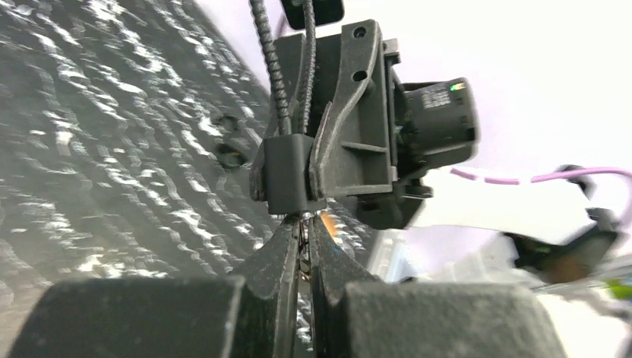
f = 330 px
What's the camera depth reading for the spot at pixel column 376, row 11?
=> roughly 66.6 cm
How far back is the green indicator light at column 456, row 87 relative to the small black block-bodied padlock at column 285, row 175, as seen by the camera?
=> roughly 12.8 cm
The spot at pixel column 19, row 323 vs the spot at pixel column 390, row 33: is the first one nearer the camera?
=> yes
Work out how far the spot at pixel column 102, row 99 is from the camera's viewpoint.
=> roughly 46.9 cm
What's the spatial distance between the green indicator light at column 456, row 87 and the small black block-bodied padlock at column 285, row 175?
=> roughly 18.8 cm
